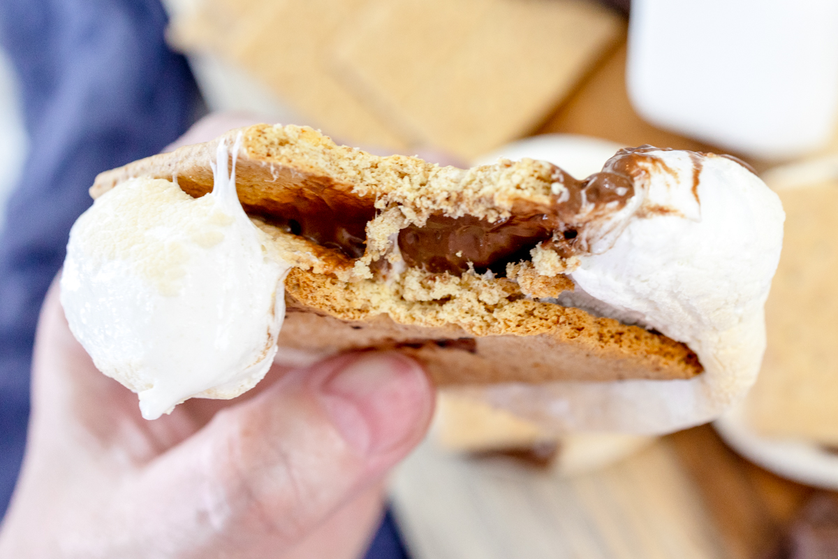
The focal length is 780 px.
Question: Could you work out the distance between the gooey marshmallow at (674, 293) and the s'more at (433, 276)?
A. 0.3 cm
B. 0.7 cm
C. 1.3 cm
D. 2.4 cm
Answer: D

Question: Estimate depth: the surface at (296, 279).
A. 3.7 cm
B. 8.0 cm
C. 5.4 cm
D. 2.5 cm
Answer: B

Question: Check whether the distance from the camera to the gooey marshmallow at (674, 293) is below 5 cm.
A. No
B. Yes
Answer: A

